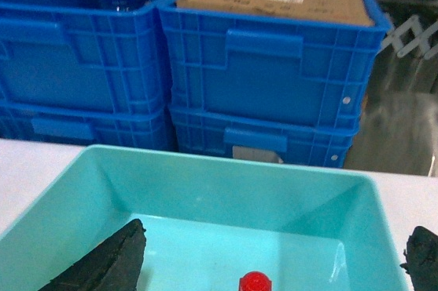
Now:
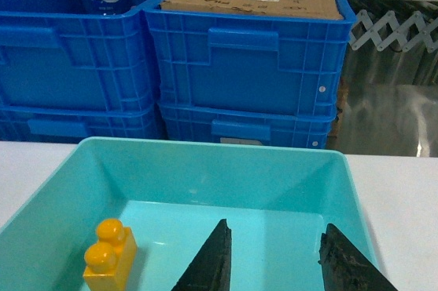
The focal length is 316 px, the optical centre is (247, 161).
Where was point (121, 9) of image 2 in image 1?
[135, 5]
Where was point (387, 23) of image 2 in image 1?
[409, 29]
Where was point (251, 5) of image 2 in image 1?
[273, 6]
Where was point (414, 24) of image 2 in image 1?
[437, 31]
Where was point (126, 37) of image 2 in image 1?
[138, 36]
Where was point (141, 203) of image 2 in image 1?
[146, 217]
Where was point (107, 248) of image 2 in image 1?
hidden
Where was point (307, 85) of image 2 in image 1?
[330, 96]
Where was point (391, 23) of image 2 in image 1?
[414, 28]
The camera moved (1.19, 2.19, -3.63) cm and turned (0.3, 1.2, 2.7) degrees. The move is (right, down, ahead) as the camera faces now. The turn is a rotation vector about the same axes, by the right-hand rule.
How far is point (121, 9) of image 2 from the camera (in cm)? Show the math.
Same point in image 1: (135, 5)
Lens distortion: small
With the camera's turn undone = (135, 5) rotated by (-0.3, -1.2, -2.7) degrees = (121, 11)
Parallax in y = 11 − 9 = 2 px, too small to triangulate
Depth ≈ 76.2 cm
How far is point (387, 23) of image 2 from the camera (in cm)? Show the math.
Same point in image 1: (409, 29)
Lens distortion: small
With the camera's turn undone = (409, 29) rotated by (-0.3, -1.2, -2.7) degrees = (394, 25)
Parallax in x = 394 − 387 = 7 px, too small to triangulate
Depth ≈ 119.7 cm
